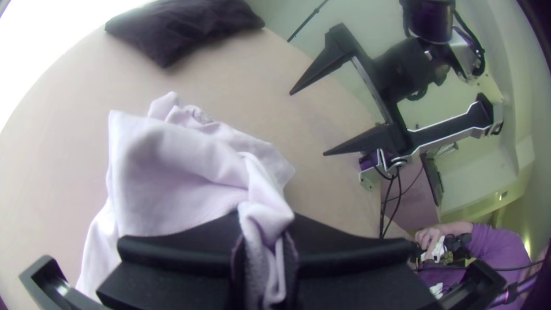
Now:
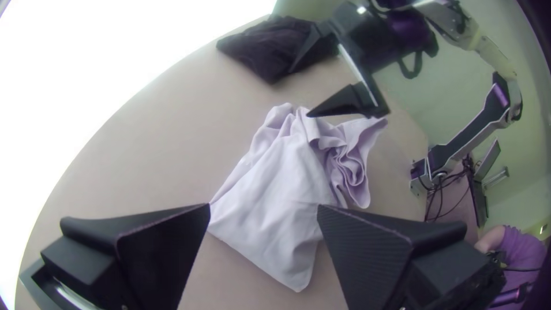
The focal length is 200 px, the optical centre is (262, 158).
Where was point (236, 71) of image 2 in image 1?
[123, 56]
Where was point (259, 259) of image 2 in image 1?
out of view
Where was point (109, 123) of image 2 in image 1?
out of view
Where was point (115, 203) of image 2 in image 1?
out of view
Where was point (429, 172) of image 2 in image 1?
[383, 162]
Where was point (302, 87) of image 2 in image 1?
[209, 66]
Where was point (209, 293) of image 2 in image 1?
out of view
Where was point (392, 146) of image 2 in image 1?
[333, 133]
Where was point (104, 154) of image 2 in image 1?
out of view
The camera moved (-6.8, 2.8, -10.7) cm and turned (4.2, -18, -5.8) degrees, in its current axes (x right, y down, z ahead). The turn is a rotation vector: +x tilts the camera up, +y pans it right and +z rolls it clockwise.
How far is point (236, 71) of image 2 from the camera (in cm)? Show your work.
Same point in image 1: (123, 56)
Lens distortion: too large to triangulate
Depth ≈ 40.7 cm
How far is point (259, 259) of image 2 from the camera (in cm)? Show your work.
Same point in image 1: out of view, so can't triangulate
Depth ≈ 23.5 cm
